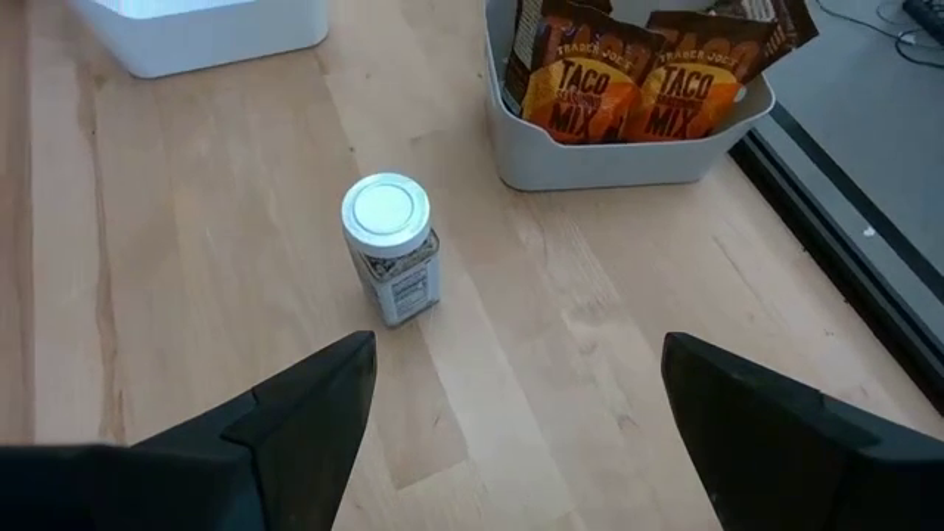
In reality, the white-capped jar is 1.8 inches wide.
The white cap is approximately 1.7 inches in width.
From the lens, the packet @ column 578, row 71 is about 12.7 inches away.
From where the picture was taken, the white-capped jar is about 9.2 inches away.
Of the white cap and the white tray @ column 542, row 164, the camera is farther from the white tray.
